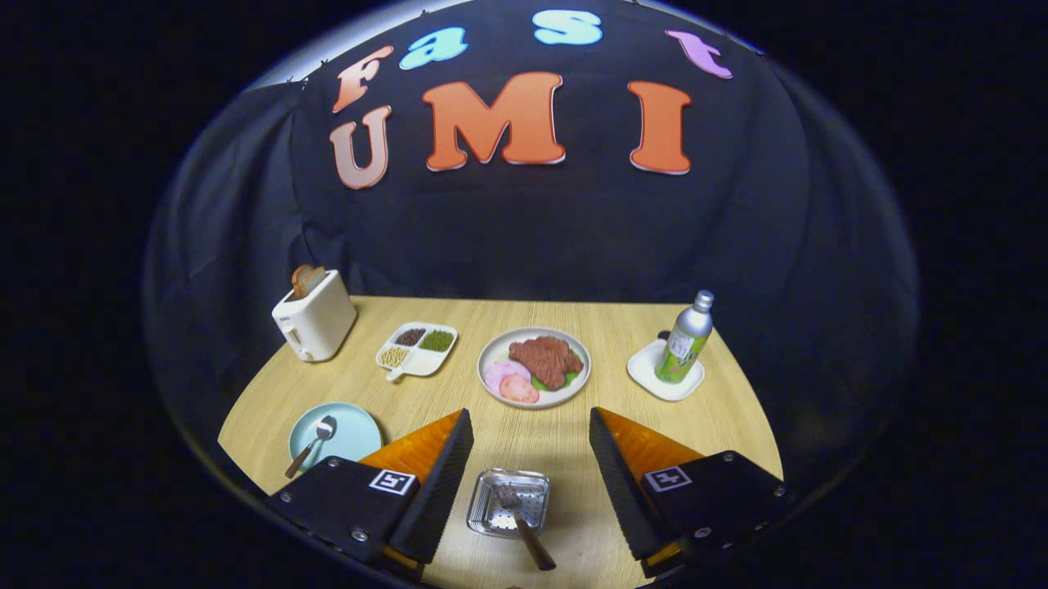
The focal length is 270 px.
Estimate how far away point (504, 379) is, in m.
0.460
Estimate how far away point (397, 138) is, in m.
0.549
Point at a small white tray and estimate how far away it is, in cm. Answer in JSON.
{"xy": [642, 365], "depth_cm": 49.2}
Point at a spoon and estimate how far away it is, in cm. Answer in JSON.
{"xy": [325, 428], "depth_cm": 32.3}
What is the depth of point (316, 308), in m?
0.465
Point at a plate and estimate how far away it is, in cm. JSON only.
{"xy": [496, 350], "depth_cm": 53.8}
